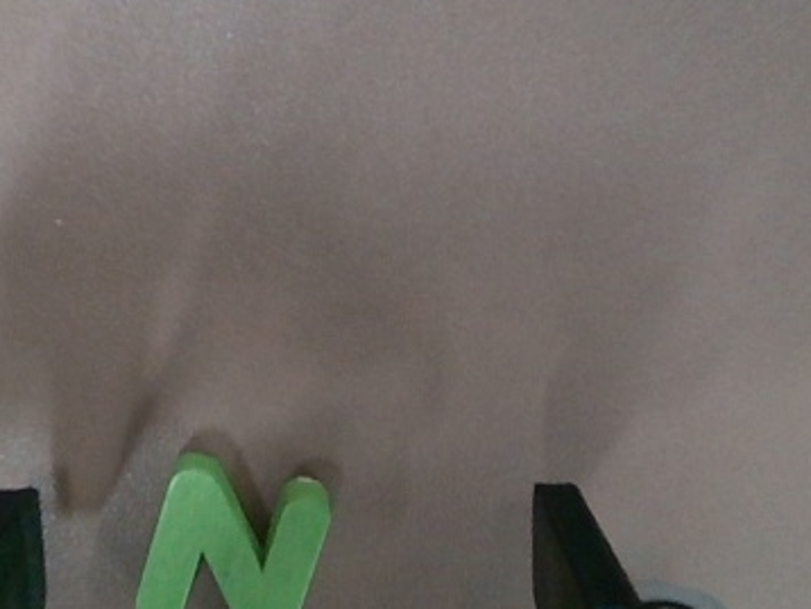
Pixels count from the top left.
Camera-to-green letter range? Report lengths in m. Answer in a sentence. It's 0.16m away.
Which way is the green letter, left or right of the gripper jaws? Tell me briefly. The green letter? left.
